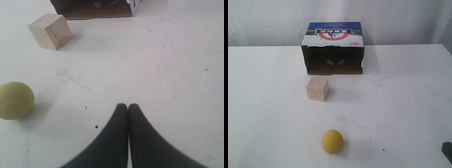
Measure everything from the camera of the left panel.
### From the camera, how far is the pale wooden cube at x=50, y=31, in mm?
Close to 436 millimeters.

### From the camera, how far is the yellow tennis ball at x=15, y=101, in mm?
Close to 281 millimeters.

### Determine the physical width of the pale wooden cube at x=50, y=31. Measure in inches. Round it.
Somewhere near 3 inches.

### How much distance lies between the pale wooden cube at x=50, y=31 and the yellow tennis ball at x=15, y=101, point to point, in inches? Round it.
approx 8 inches

